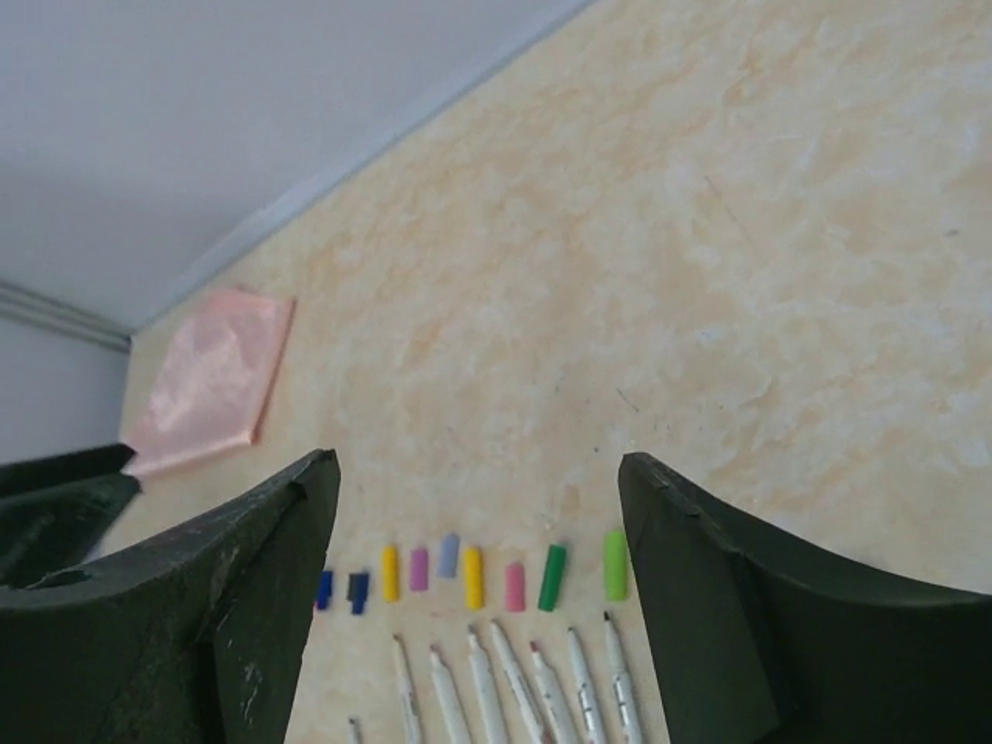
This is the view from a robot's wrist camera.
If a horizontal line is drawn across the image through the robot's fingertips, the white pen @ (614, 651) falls below it.
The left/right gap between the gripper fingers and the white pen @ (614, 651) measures 7.4 centimeters right.
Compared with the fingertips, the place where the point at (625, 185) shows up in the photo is higher.
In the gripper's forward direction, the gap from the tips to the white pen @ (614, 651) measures 2.5 centimeters.
